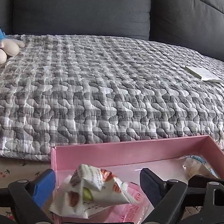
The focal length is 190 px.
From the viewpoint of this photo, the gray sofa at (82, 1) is 23.7 inches away.
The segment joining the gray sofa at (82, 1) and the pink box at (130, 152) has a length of 23.6 inches.
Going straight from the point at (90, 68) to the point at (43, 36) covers 12.3 inches.
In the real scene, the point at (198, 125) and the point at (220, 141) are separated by 2.6 inches, point to point.
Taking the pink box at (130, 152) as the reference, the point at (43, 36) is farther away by 12.6 inches.
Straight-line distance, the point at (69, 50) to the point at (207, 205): 19.5 inches.
